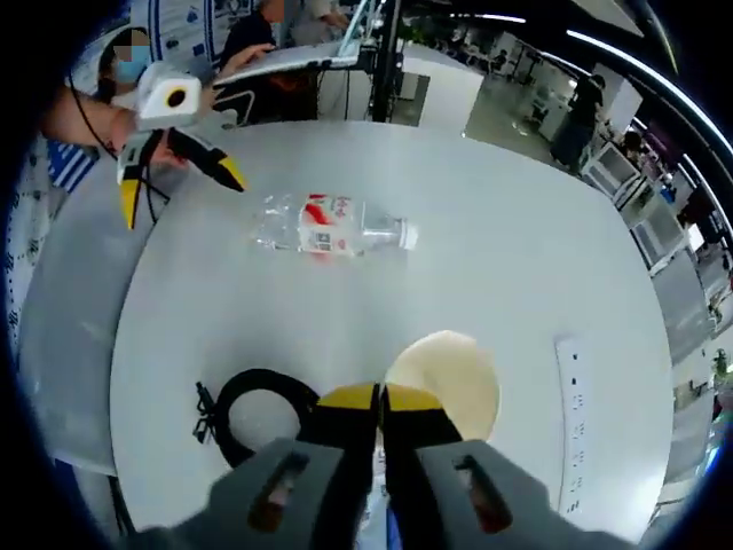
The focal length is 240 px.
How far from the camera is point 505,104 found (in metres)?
3.196

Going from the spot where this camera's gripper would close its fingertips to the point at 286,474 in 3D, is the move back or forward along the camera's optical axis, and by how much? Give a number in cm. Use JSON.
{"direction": "back", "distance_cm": 8.3}

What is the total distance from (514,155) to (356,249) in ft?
1.629

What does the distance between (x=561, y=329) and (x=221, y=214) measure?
0.484 m

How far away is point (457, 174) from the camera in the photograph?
0.365m

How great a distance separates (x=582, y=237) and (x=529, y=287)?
0.249m

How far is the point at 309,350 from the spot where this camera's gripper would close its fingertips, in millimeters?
108

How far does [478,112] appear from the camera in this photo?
2568 millimetres

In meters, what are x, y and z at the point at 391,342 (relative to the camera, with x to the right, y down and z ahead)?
(0.013, 0.060, 0.220)

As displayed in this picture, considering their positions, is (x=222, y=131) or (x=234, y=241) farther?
(x=222, y=131)

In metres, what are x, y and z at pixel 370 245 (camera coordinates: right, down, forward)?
(-0.006, -0.032, 0.237)

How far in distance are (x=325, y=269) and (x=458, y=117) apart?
1900 mm

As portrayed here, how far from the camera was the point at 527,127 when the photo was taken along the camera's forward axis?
108.17 inches

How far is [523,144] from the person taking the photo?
2.282m

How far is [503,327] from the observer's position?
0.787 feet

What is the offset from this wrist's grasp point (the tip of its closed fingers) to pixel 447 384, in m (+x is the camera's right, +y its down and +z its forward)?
(0.024, -0.001, -0.017)

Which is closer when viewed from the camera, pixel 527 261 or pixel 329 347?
pixel 329 347

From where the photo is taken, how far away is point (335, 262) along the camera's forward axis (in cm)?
25.5

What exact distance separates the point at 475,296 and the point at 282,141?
40.9cm

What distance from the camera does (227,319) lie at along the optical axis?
0.682 ft

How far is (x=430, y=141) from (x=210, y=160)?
38.8 cm

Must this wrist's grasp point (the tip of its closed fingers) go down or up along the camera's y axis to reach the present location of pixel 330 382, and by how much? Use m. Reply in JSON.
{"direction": "down", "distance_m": 0.037}

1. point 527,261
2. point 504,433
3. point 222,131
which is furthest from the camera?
point 222,131

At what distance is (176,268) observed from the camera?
0.224m

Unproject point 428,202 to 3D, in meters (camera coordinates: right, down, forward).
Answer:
(0.072, -0.106, 0.319)

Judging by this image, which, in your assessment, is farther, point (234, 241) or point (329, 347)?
point (234, 241)

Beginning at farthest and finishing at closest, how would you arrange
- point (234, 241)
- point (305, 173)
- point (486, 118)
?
point (486, 118) → point (305, 173) → point (234, 241)
